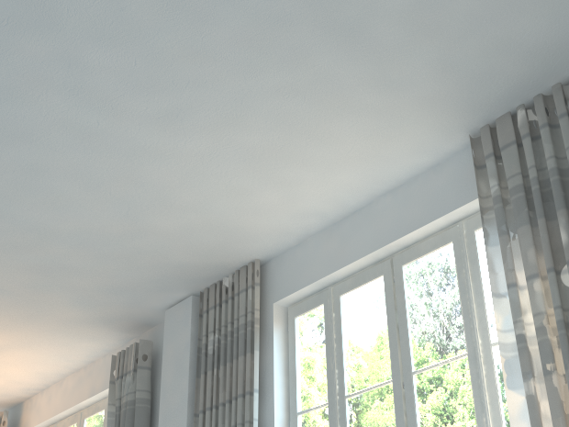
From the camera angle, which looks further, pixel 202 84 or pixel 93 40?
pixel 202 84

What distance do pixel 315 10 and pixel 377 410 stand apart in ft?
7.27

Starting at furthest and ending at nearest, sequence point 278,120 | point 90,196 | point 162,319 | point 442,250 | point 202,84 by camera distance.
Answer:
point 162,319
point 90,196
point 442,250
point 278,120
point 202,84

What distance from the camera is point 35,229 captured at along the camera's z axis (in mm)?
4952

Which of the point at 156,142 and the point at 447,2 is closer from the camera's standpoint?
the point at 447,2

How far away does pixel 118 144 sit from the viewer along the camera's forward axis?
4.13m

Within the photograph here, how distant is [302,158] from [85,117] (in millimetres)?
1112

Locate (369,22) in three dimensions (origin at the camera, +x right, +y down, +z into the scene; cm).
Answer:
(35, -79, 332)

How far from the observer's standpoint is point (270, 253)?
5.34 meters

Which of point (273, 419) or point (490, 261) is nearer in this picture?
point (490, 261)

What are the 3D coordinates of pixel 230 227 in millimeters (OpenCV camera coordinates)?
(-324, 82, 4981)

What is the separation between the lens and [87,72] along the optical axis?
3.60 meters

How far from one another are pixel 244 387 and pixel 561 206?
96.2 inches

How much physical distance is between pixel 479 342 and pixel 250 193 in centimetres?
152

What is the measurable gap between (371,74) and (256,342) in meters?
2.15

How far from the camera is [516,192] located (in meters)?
3.73

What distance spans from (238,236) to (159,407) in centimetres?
173

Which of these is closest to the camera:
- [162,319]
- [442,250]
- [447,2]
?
[447,2]

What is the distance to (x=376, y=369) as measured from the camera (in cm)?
447

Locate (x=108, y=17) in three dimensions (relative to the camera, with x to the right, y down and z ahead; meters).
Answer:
(-0.71, -0.79, 3.29)

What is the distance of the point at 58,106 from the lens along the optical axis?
3836 mm

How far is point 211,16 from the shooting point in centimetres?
328

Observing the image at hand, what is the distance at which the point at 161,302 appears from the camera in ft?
19.9
